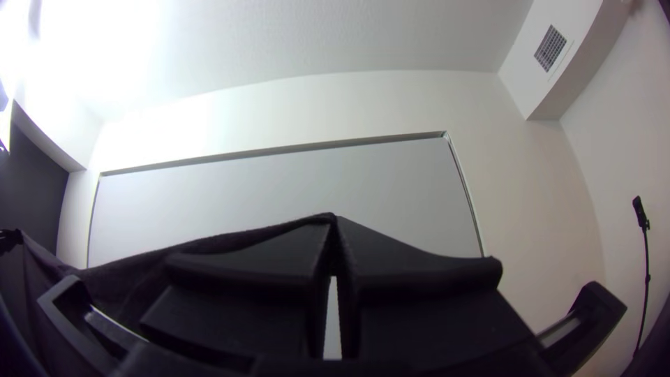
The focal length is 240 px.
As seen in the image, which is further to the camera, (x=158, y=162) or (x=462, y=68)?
(x=462, y=68)

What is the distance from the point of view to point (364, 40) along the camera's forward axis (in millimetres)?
981

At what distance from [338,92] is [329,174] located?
405 millimetres

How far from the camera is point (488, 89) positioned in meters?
1.122

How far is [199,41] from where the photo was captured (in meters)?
0.837

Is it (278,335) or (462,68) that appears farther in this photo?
(462,68)

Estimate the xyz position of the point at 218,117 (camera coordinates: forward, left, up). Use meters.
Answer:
(1.008, 0.541, 0.196)

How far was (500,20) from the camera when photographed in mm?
851

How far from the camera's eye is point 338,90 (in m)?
1.071

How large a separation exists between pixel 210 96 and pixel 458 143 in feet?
3.950

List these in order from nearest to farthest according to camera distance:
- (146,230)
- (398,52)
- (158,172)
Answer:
(146,230), (158,172), (398,52)

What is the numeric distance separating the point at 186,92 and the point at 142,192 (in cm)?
56.3

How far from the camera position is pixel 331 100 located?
3.422 feet

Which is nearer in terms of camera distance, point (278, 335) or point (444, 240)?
point (278, 335)

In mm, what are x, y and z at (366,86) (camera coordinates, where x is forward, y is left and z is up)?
(1087, -146, 347)

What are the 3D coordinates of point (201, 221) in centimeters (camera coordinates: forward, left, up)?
(79.5, 51.4, -23.6)

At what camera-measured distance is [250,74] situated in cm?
105.8

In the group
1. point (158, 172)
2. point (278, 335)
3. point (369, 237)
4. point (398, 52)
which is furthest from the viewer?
point (398, 52)

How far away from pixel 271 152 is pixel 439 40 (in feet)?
3.089

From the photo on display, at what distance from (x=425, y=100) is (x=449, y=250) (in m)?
0.678

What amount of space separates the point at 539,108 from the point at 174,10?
1.831 meters

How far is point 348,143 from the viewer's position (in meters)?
0.944

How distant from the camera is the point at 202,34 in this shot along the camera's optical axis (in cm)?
81.1
